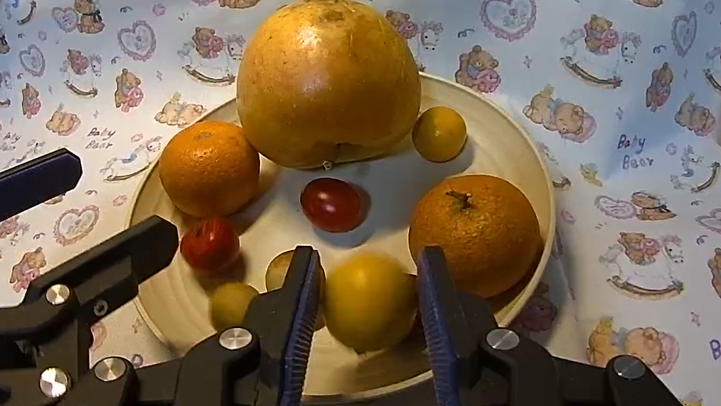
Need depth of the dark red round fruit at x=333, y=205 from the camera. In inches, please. 7.0
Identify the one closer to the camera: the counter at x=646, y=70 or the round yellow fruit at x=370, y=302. round yellow fruit
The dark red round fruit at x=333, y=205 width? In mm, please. 30
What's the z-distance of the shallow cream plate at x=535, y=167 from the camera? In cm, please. 18.2
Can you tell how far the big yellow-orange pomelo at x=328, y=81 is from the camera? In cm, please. 15.9
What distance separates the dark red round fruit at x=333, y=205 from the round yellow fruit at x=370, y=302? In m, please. 0.076
